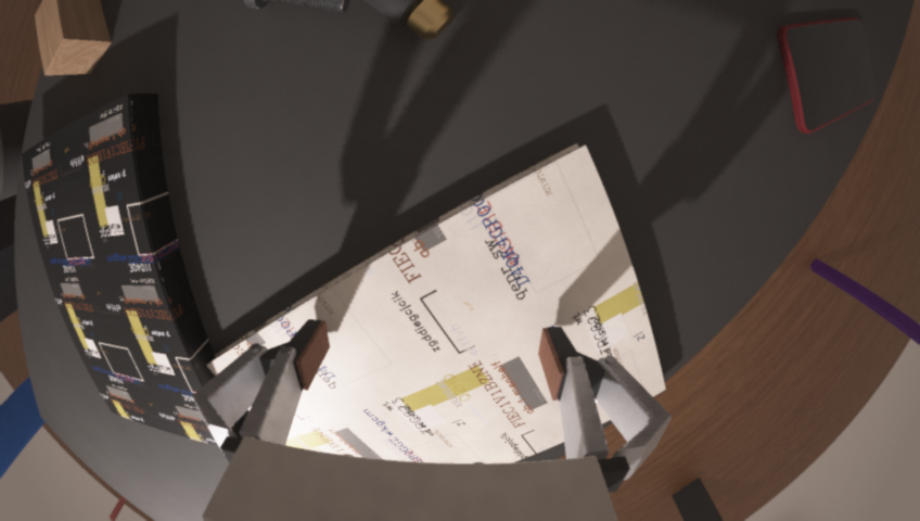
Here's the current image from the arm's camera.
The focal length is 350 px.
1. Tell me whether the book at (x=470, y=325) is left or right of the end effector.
Right.
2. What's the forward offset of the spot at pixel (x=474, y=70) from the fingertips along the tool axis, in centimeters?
1.6 cm.
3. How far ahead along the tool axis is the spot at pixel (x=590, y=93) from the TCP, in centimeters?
Roughly 1.8 cm ahead of the tips.
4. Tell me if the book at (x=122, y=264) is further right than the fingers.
no
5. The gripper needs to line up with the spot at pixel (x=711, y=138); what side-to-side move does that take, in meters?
I'd say 0.143 m right.
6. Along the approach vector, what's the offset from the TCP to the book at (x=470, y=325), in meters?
About 0.006 m, forward only.
